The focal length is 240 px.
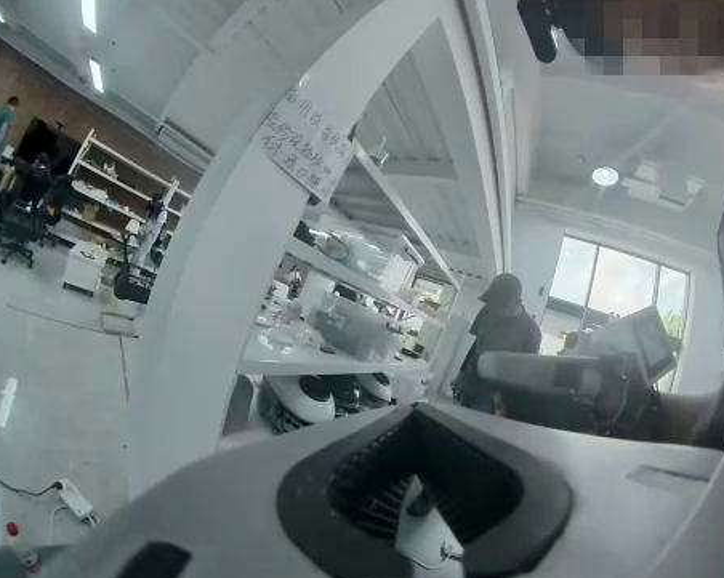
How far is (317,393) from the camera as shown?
3.767 feet

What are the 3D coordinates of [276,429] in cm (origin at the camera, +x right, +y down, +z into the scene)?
(-41.7, 65.3, 103.3)

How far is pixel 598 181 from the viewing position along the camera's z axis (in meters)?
3.161

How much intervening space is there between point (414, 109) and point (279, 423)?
92.21 inches

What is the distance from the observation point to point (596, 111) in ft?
6.926

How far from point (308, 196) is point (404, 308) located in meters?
1.023

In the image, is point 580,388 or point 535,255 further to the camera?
point 535,255

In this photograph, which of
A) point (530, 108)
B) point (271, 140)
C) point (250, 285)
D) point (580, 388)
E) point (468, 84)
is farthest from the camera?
point (530, 108)

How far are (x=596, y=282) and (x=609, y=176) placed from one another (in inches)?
90.14

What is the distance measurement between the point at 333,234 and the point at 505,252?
325.5 cm

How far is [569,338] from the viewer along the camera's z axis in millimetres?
195

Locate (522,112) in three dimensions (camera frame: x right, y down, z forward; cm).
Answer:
(256.3, -300.1, 293.0)

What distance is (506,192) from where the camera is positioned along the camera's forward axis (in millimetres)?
2200

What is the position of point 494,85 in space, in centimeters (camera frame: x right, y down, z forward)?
(82.8, -138.7, 117.5)

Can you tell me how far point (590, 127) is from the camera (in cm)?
242.1

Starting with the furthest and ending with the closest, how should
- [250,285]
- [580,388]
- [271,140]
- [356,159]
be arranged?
[356,159] → [250,285] → [271,140] → [580,388]

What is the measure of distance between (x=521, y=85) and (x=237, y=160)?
4.383 metres

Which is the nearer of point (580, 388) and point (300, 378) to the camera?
point (580, 388)

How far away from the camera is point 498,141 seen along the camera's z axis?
157.3 centimetres

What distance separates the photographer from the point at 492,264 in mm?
3507

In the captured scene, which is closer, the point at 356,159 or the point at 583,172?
the point at 356,159

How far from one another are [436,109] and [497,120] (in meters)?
0.513

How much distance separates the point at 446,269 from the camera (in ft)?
6.260
